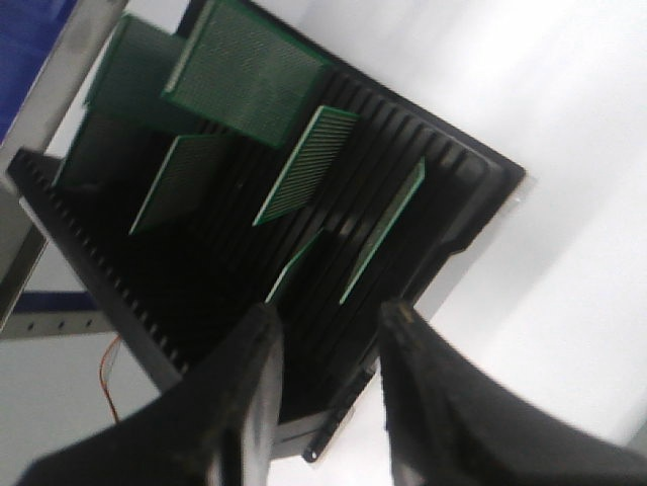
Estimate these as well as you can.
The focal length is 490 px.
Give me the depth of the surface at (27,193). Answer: 0.321 metres.
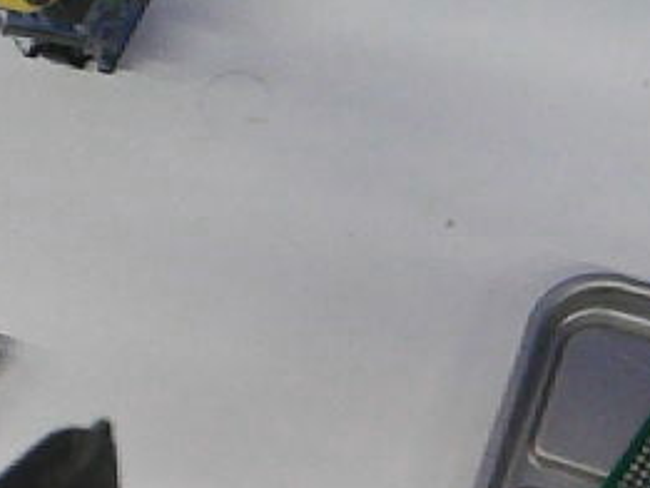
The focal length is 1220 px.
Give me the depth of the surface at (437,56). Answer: 0.349 metres.
